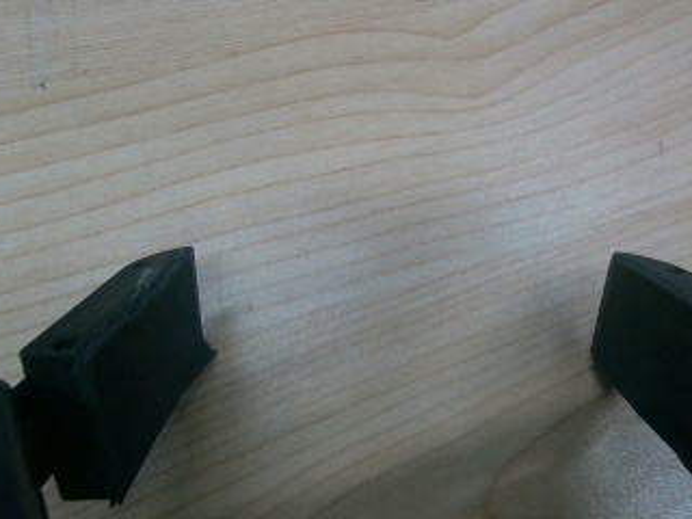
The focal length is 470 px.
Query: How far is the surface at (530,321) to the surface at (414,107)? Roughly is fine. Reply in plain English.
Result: About 0.07 m, straight-line.
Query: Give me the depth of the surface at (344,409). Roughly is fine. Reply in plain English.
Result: 0.09 m from the camera.
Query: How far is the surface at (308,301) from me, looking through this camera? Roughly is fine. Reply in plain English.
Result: About 0.11 m from the camera.
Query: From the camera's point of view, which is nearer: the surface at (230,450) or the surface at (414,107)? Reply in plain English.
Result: The closer one is the surface at (230,450).
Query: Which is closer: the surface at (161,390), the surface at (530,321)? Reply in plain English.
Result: The closer one is the surface at (161,390).
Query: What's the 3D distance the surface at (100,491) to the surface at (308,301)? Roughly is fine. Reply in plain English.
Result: Best guess: 0.05 m.
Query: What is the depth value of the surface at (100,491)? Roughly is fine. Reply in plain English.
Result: I'd estimate 0.06 m.
